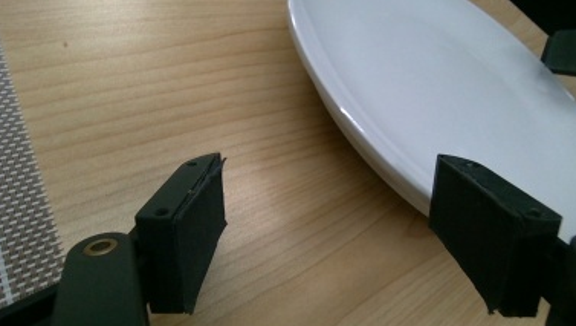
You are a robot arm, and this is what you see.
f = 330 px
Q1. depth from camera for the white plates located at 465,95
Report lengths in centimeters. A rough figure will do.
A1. 19 centimeters.

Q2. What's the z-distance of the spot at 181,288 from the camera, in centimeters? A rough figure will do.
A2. 7 centimeters.

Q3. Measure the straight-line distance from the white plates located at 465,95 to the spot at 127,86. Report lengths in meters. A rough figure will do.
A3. 0.18 meters.

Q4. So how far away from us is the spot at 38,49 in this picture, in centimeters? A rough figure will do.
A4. 13 centimeters.

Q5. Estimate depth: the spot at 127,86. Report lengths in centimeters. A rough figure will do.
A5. 13 centimeters.

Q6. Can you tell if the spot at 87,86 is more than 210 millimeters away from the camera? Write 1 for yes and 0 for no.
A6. 0

